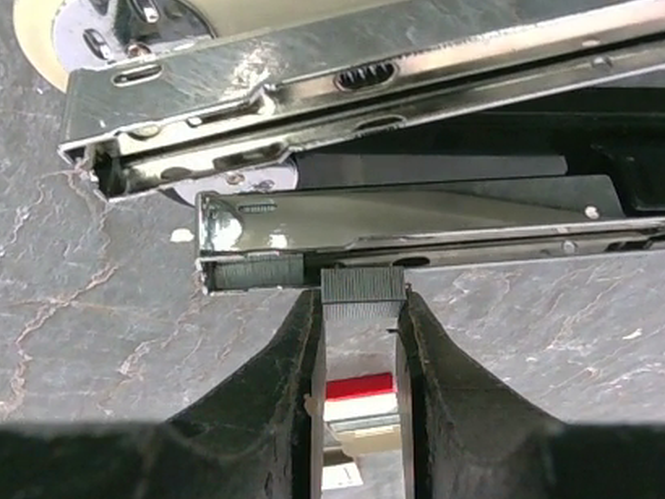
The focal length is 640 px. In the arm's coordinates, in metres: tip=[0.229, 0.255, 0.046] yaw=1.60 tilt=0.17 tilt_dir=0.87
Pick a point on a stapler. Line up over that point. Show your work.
Stapler: pixel (360, 62)
Spot straight below the gripper: (344, 186)
Offset right in the picture ≈ 0.002 m
Offset up in the picture ≈ 0.070 m
Picture right, in the arm's axes = (cos(yaw), sin(yaw)) = (cos(1.60), sin(1.60)) = (-0.029, 1.000)
Picture up, in the arm's axes = (-sin(yaw), cos(yaw)) = (-1.000, -0.029)
Move = offset right * picture right + offset up * picture up = 0.002 * (-0.029, 1.000) + 0.070 * (-1.000, -0.029) = (-0.070, 0.000) m
Target = tip + move = (0.229, 0.255) + (-0.070, 0.000) = (0.159, 0.255) m
Distance to move = sqrt((-0.070)^2 + 0.000^2) = 0.070 m
Already lined up (within 0.02 m)? 0.070 >= 0.02, so no
